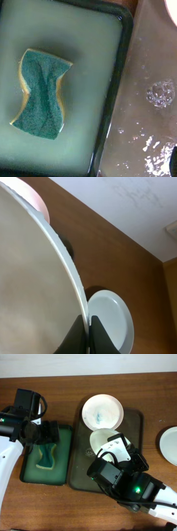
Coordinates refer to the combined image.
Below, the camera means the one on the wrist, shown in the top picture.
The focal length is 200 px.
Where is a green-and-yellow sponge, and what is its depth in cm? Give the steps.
Pixel: (38, 94)
Endpoints: (34, 135), (48, 53)
Apparent size = √((48 - 34)² + (135 - 53)²) = 83 px
Physical size ≈ 11.6 cm
Depth = focal length · physical size / apparent size = 200 · 11.6 / 83 = 28.0 cm
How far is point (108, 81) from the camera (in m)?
0.31
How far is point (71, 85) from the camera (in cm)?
30.3
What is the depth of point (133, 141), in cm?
32.6
